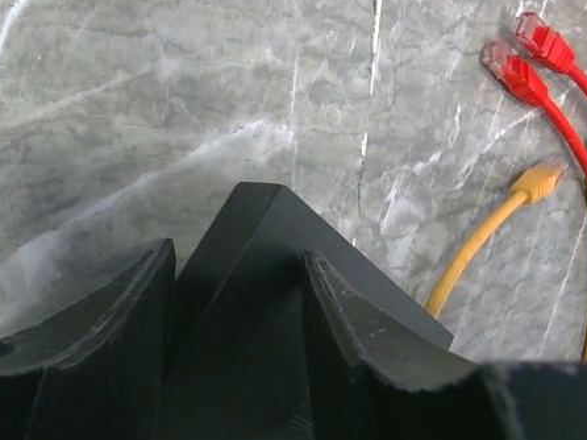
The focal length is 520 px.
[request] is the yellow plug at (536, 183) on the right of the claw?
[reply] Yes
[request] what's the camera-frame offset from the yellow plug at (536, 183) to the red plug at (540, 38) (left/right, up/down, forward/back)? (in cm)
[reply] 0.2 centimeters to the right, 6.8 centimeters up, 0.1 centimeters back
